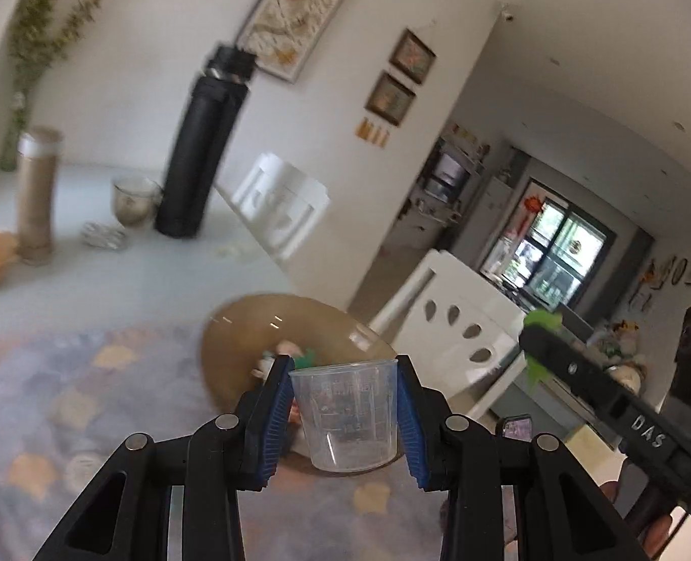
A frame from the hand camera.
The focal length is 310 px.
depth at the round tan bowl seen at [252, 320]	38.4cm.
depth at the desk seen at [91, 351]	26.0cm.
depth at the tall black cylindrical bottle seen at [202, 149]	47.5cm.
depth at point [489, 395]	62.0cm.
